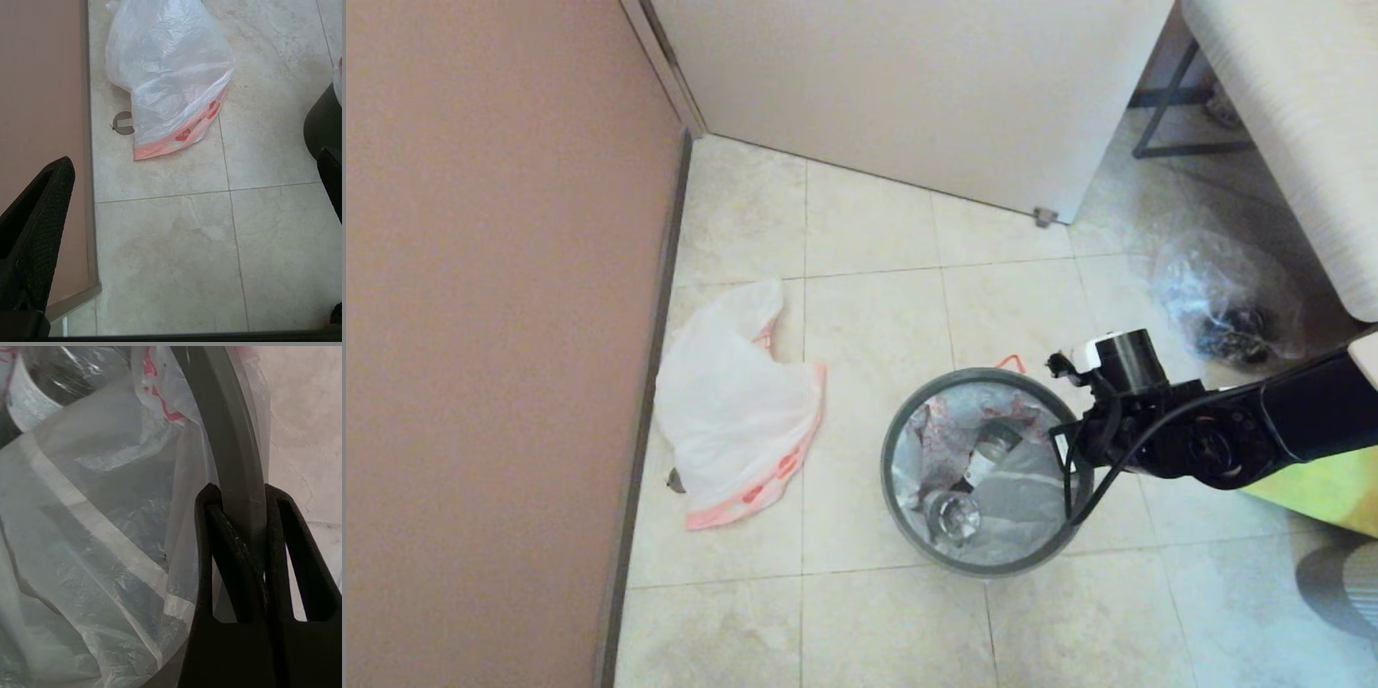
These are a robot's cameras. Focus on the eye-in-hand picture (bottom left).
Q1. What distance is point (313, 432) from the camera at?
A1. 38.5 cm

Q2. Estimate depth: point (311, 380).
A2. 35.9 cm

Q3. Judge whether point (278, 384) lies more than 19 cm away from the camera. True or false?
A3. true

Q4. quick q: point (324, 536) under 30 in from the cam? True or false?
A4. true

